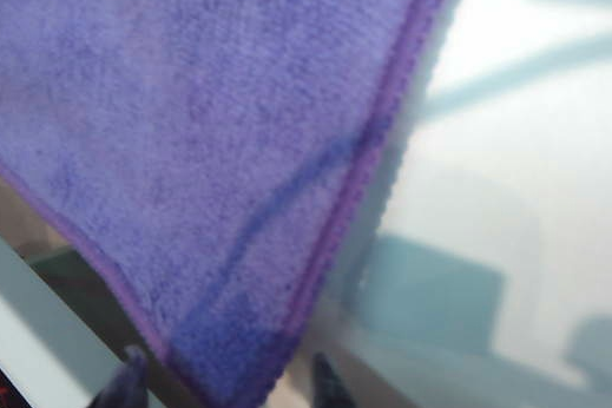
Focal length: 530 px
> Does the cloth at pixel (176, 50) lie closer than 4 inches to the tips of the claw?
Yes
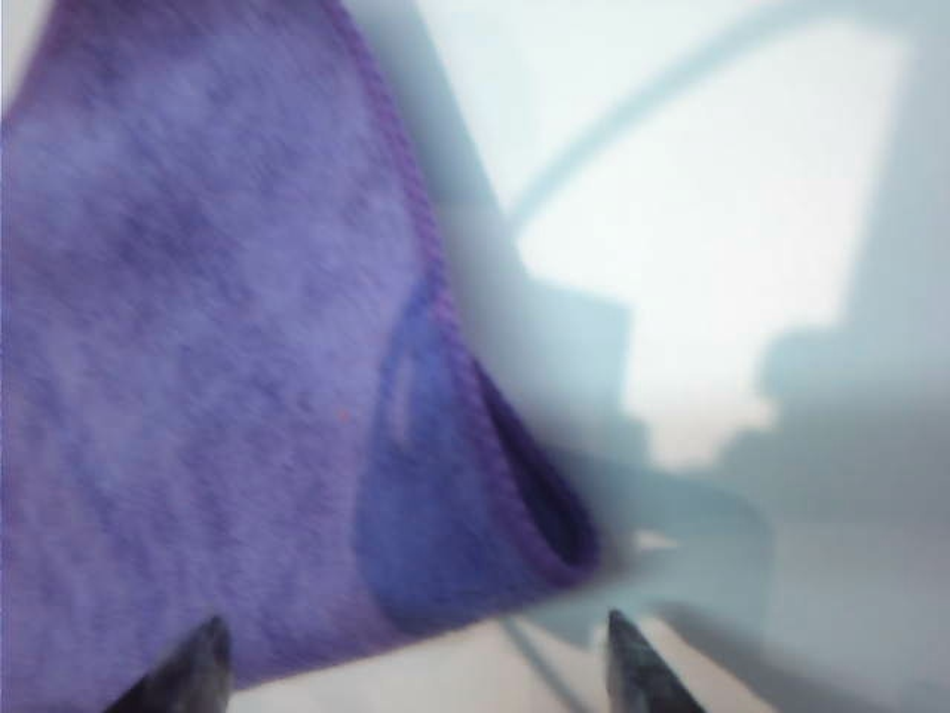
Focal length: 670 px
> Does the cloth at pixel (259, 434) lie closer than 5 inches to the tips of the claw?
Yes
